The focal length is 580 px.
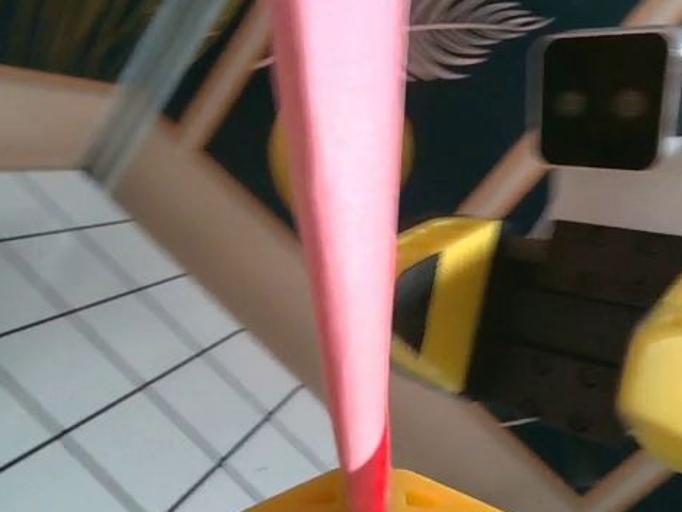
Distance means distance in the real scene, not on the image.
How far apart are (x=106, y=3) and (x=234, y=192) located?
0.255m

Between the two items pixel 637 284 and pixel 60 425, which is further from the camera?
pixel 60 425

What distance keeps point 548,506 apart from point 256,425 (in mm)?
393

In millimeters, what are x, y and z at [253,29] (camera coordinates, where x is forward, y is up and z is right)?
(734, 280, -108)

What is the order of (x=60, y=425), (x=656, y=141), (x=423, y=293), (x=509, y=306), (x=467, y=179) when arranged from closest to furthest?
(x=423, y=293), (x=656, y=141), (x=509, y=306), (x=60, y=425), (x=467, y=179)

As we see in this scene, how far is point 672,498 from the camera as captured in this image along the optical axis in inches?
25.71

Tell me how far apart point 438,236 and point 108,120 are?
71.2cm

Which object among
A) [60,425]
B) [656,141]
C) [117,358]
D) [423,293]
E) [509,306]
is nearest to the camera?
[423,293]

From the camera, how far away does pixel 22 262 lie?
560 millimetres

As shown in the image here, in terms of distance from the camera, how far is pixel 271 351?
0.719 meters

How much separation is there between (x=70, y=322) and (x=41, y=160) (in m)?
0.283

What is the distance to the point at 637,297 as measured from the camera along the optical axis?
174 millimetres

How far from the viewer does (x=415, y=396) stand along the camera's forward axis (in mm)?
730

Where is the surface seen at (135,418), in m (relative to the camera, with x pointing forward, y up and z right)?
(0.497, -0.141, -0.178)

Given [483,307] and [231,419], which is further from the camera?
[231,419]

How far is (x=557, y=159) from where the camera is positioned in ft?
0.638

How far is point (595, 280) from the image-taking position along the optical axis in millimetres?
182

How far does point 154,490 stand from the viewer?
0.451 meters

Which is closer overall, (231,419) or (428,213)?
(231,419)

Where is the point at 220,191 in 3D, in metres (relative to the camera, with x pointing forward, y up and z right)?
(0.778, 0.085, -0.160)

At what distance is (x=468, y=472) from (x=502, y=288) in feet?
1.956

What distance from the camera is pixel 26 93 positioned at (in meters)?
0.640

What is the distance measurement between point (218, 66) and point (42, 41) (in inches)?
8.22
